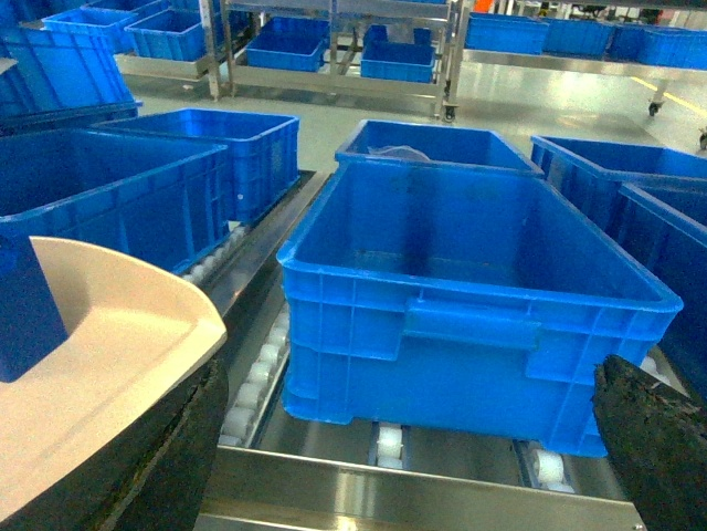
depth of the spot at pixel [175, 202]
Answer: Approx. 63 cm
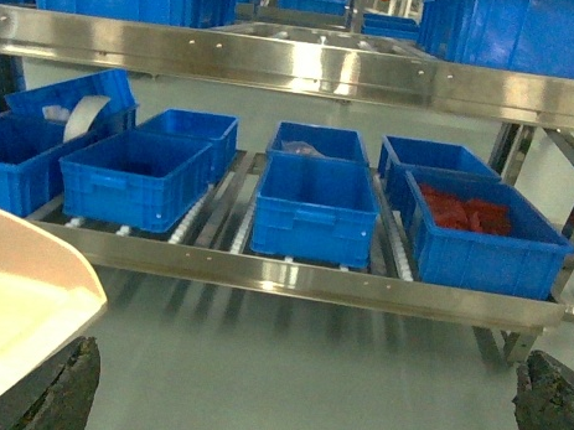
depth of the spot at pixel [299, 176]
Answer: Approx. 169 cm
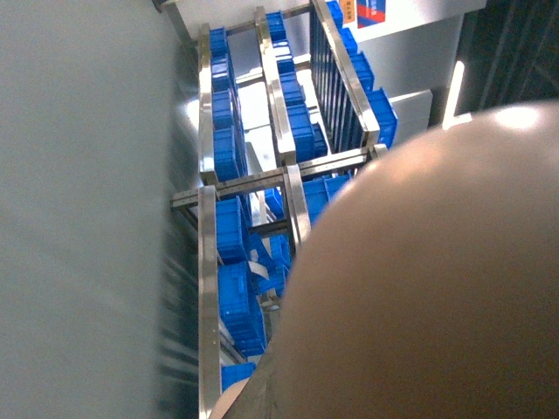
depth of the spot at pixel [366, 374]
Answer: Approx. 5 cm
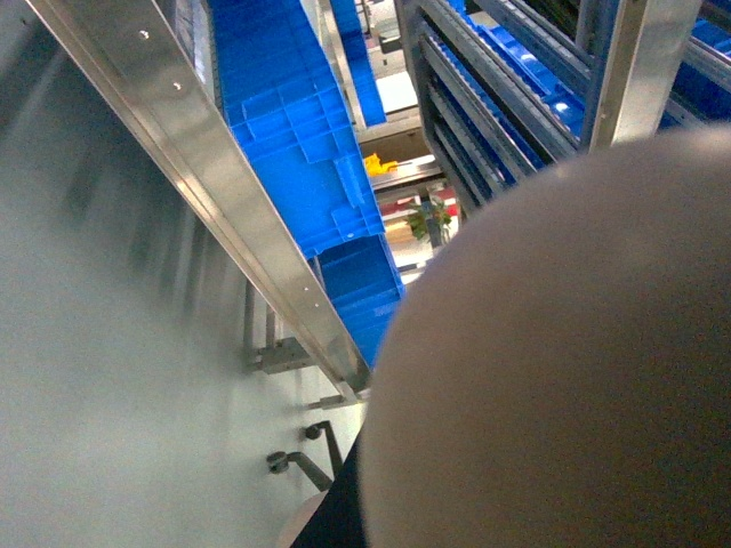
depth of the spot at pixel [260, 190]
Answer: Approx. 62 cm
